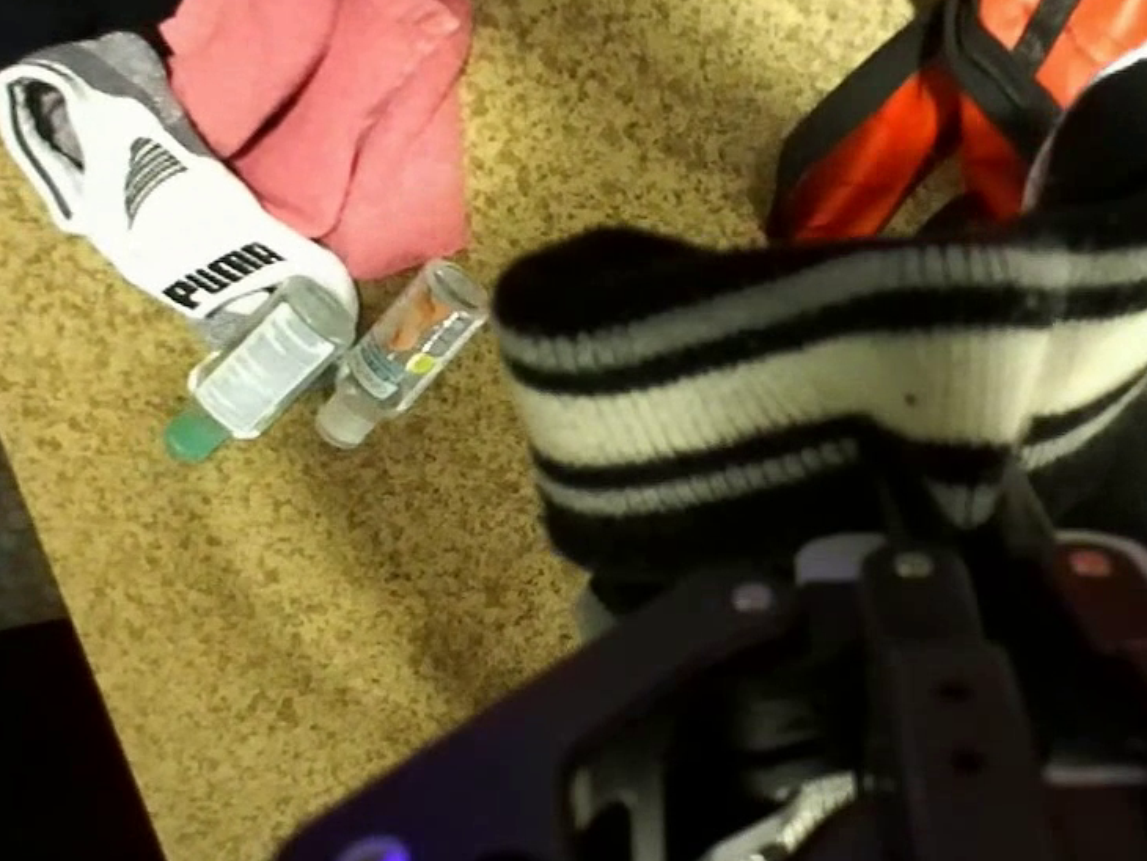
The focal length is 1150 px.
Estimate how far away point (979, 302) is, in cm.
12.8
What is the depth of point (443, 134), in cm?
48.6
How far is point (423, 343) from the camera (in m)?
0.493
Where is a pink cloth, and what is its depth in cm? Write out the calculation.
Position in the image: (318, 29)
Endpoints: (173, 52), (465, 59)
Apparent size = sqrt((465 - 173)^2 + (59 - 52)^2) = 292 px
Physical size: about 10.9 cm
Depth = focal length * physical size / apparent size = 1150 * 10.9 / 292 = 42.9 cm
